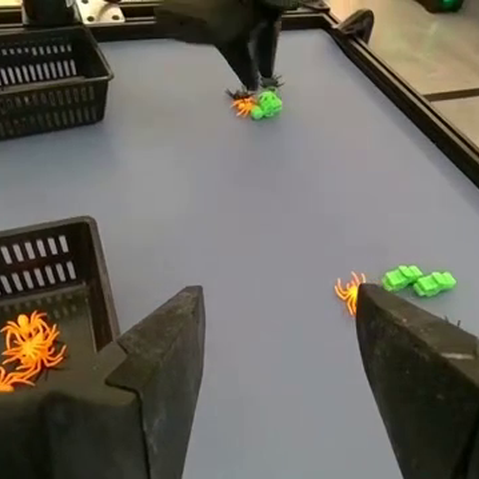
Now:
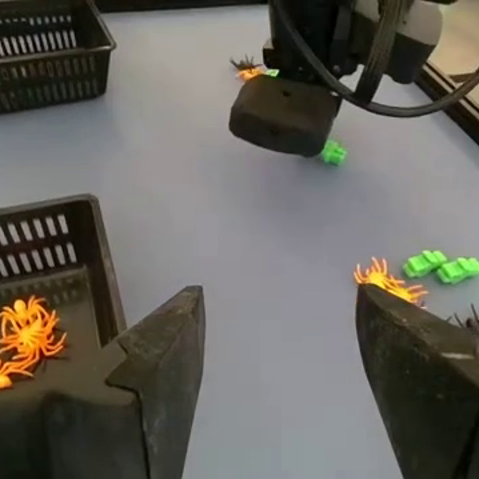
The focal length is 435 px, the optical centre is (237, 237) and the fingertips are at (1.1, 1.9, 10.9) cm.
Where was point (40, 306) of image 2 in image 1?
[42, 320]
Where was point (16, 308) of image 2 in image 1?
[20, 323]
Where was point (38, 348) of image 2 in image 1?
[39, 360]
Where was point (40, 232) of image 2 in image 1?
[42, 252]
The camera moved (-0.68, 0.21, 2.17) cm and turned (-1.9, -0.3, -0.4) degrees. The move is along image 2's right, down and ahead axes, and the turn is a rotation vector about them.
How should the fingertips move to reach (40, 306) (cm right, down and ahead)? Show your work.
Same point in image 1: (42, 320)
Lens distortion: small
With the camera's turn undone = (42, 320) rotated by (1.9, 0.3, 0.4) degrees = (45, 304)
Shift in x = 45 - 40 = 5 px, too small to triangulate
Depth ≈ 25.5 cm
Right of the camera = (x - centre x) · depth / focal length = (40 - 237) · 25.5 / 435 = -11.5 cm
Down from the camera = (y - centre y) · depth / focal length = (306 - 237) · 25.5 / 435 = 4.0 cm
Offset = (right, down, depth) - fingertips = (-11.5, 4.0, 25.5) - (1.1, 1.9, 10.9) = (-12.6, 2.1, 14.6) cm
Between the fingers? no
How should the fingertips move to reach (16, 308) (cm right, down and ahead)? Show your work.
Same point in image 1: (20, 323)
Lens distortion: small
With the camera's turn undone = (20, 323) rotated by (1.9, 0.3, 0.4) degrees = (24, 306)
Shift in x = 24 - 16 = 8 px, too small to triangulate
Depth ≈ 24.9 cm
Right of the camera = (x - centre x) · depth / focal length = (16 - 237) · 24.9 / 435 = -12.7 cm
Down from the camera = (y - centre y) · depth / focal length = (308 - 237) · 24.9 / 435 = 4.1 cm
Offset = (right, down, depth) - fingertips = (-12.7, 4.1, 24.9) - (1.1, 1.9, 10.9) = (-13.8, 2.2, 14.0) cm
Between the fingers? no
